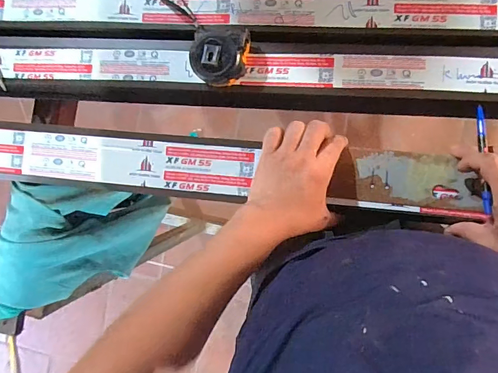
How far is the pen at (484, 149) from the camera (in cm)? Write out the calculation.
Edge pixels: (479, 105), (488, 217)
Physical size parallel to the image plane ≈ 13.3 cm
Size in pixels = sqrt((488 - 479)^2 + (217 - 105)^2) = 112 px
Focal length ≈ 380 px
Distance from the camera = focal length * physical size / size in pixels = 380 * 13.3 / 112 = 45.1 cm
